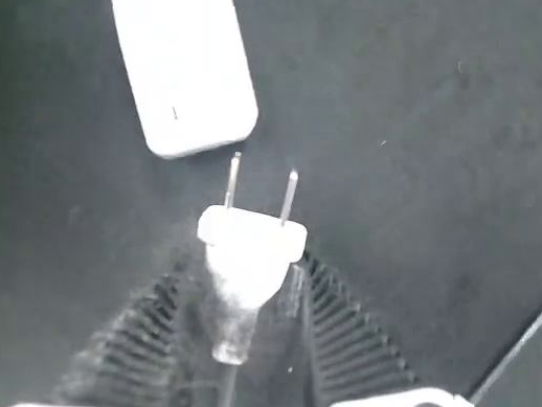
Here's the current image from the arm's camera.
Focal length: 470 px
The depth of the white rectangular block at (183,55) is 12.6 centimeters.
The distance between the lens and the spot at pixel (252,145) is 15.1 centimeters.
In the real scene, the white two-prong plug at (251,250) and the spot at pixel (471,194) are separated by 9.2 centimeters, point to point.
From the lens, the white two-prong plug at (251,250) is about 11.0 centimeters away.
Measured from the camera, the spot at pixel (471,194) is 16.3 centimeters away.
